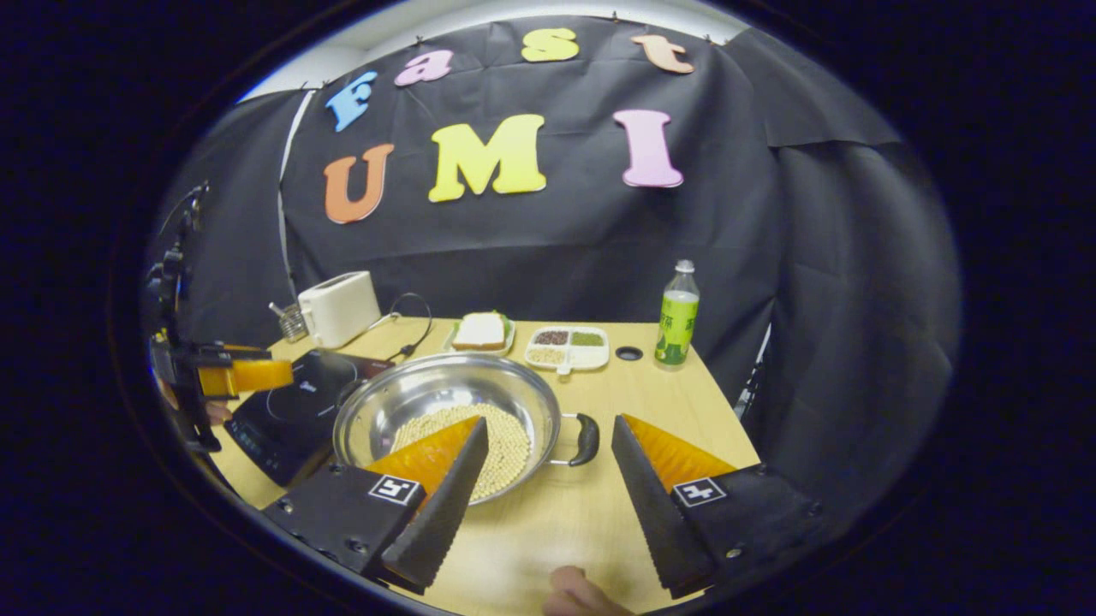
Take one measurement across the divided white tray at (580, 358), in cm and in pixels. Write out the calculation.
True size: about 15.9 cm
Edges: (526, 350), (609, 350)
Apparent size = 609 - 526 = 83 px
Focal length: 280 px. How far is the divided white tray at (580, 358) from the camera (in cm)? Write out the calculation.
Distance = focal length * true size / apparent size = 280 * 15.9 / 83 = 53.6 cm
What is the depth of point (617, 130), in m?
0.569
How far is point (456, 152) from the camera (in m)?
0.636
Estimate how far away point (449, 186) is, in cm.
67.8
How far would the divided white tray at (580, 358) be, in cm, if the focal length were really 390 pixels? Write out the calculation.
Distance = focal length * true size / apparent size = 390 * 15.9 / 83 = 74.7 cm
